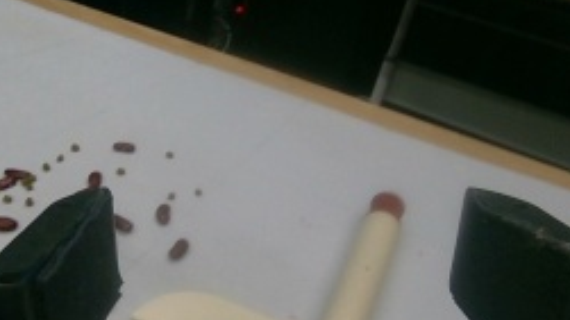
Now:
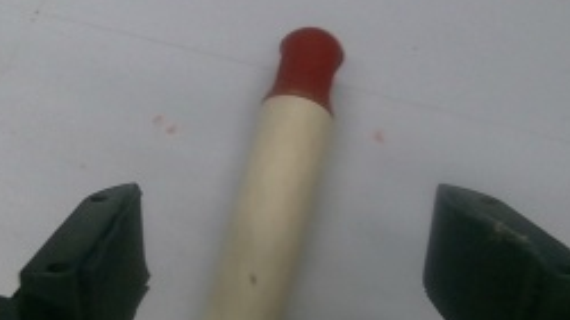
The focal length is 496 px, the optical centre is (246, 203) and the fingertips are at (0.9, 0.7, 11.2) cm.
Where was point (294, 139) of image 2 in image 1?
[383, 227]
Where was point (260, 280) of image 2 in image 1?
[370, 269]
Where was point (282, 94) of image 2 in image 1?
[377, 210]
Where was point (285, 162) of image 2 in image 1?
[378, 236]
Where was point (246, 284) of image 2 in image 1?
[363, 270]
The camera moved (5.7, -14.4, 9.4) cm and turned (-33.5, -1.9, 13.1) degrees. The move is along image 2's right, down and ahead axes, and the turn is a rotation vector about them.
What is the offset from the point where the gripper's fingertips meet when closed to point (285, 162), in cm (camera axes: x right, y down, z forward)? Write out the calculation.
In image 1: (378, 236)
Lens distortion: small
With the camera's turn undone = (378, 236) rotated by (33.5, 1.9, -13.1) degrees = (387, -121)
Parallax in y = -121 − 162 = -283 px
Pixels from centre = -121 − 203 = -324 px
Depth = (focal length × move down − pixels from centre × move ahead) / parallax = (496 × (-14.4) − (-324) × 9.4) / (-283) = (-7142.4 − (-3045.6)) / (-283) = -4096.8 / (-283) = 14.5 cm
Right of the camera = (x − centre x) × depth / focal length = (285 − 246) × 14.5 / 496 = 1.1 cm
Down from the camera = (y − centre y) × depth / focal length = (162 − 203) × 14.5 / 496 = -1.2 cm
From the fingertips = (right, down, depth) − fingertips = (1.1, -1.2, 14.5) − (0.9, 0.7, 11.2) = (0.2, -1.9, 3.3) cm
Between the fingers? no
